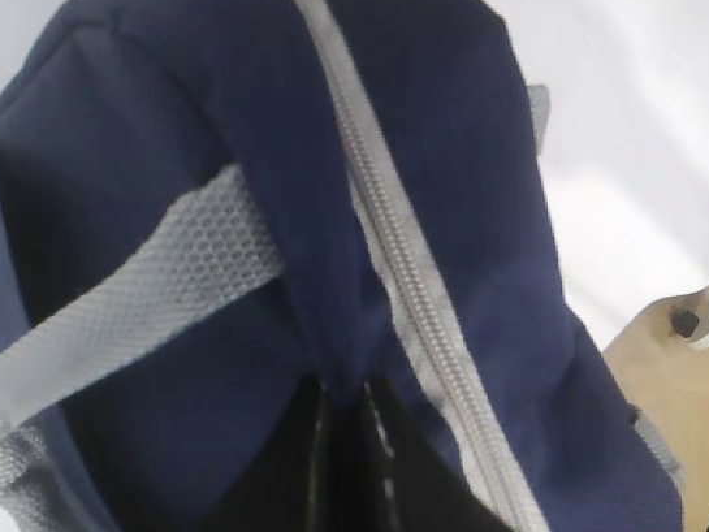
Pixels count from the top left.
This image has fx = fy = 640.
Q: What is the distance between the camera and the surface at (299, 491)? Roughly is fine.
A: approximately 8 cm
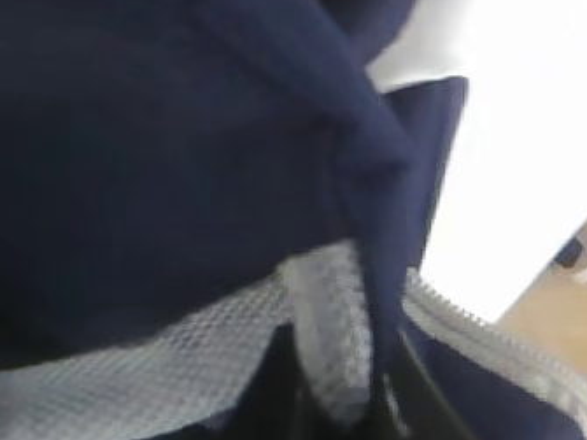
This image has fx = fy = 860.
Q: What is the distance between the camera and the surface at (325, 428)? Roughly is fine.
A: approximately 10 cm
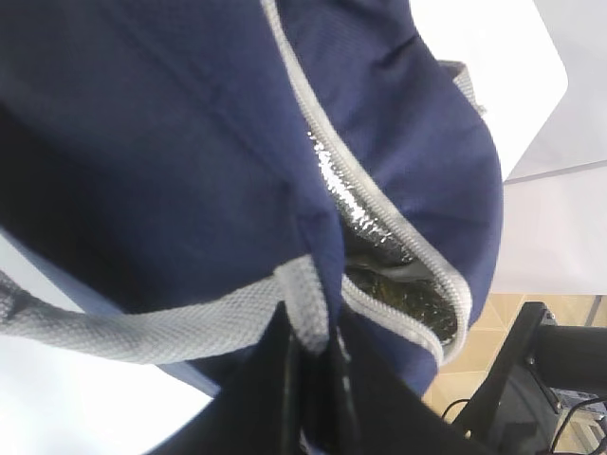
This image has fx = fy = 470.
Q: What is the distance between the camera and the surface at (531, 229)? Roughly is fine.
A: approximately 106 cm
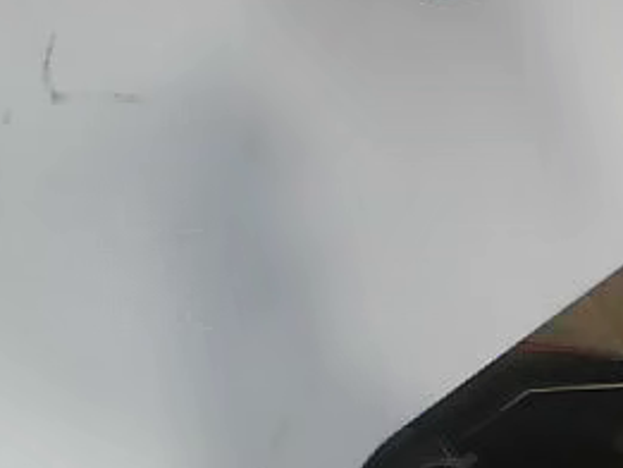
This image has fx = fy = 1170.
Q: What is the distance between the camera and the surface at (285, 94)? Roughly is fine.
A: approximately 38 cm
